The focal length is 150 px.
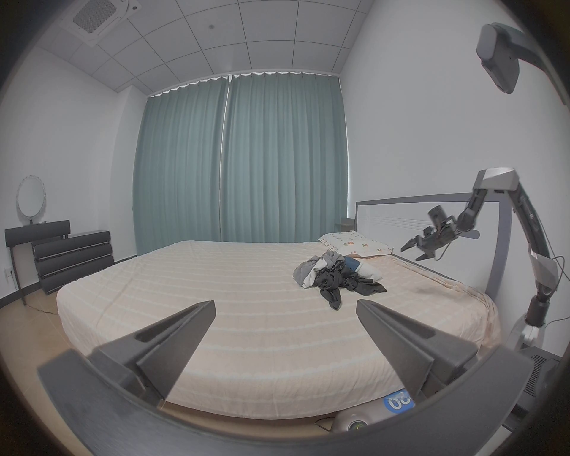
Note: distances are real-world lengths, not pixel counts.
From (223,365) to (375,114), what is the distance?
1948mm

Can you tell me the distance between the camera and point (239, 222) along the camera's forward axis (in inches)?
78.37

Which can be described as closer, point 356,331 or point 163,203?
point 356,331

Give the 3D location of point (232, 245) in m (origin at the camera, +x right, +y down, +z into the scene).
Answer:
(-0.520, 0.182, 1.490)

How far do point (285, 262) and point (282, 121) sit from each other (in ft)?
6.101

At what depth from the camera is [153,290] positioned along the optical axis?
0.538 meters

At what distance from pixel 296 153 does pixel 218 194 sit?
116.2cm

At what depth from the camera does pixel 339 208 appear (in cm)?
201.4

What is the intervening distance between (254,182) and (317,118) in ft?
4.095

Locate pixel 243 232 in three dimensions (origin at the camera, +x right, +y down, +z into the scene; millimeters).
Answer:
(-545, 56, 2005)

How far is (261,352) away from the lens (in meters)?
0.322

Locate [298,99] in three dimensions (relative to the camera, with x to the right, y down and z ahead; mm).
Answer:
(200, -1826, 1794)

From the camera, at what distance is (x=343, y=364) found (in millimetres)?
275

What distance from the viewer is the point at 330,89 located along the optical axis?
1.775 m

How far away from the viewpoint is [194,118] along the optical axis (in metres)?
1.785

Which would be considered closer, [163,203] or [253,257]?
[253,257]

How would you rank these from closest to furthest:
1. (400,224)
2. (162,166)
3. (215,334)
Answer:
1. (215,334)
2. (400,224)
3. (162,166)

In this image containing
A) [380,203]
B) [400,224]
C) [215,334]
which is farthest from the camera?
[380,203]

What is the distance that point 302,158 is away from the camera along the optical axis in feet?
6.252

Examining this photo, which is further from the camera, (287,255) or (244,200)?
(244,200)

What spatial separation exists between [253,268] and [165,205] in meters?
1.972

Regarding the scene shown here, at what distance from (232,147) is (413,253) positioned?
2240mm

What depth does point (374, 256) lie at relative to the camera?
1065mm
